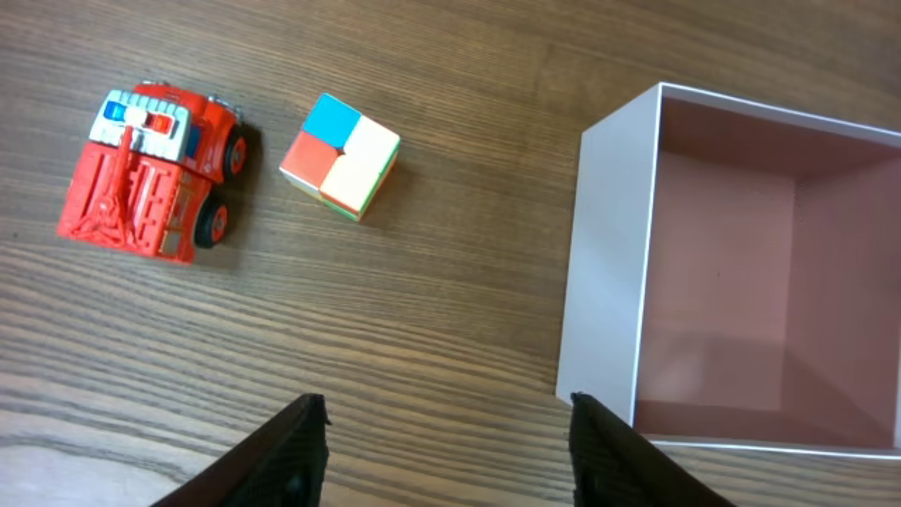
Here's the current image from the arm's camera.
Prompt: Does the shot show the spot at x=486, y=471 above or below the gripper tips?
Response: below

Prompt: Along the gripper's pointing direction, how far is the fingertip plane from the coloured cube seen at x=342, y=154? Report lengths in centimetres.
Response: 17.8 centimetres

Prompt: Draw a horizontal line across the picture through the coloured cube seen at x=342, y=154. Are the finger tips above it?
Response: no

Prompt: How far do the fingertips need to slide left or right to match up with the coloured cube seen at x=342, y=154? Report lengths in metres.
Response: 0.059 metres left

